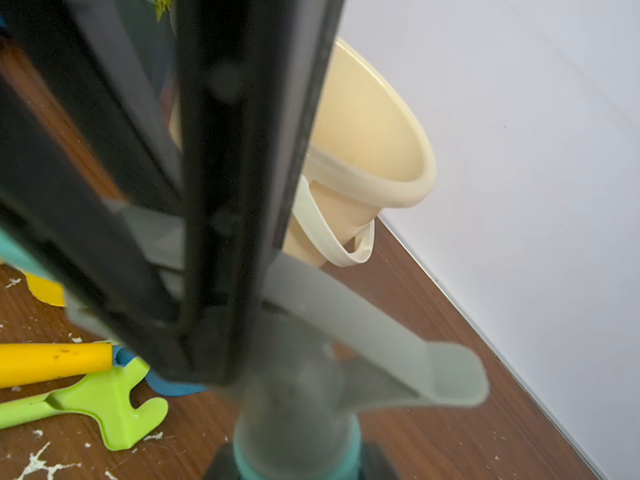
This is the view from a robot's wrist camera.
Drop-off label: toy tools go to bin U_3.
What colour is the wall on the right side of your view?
The wall is a pale white with a slight lavender tint.
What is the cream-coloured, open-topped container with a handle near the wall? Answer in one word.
Bucket
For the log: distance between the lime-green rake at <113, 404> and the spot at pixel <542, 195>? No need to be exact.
I'd say 21 in.
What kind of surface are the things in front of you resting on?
A brown wood-look floor
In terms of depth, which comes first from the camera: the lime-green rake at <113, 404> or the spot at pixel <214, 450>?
The lime-green rake at <113, 404> is in front.
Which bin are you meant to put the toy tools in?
Bin U_3
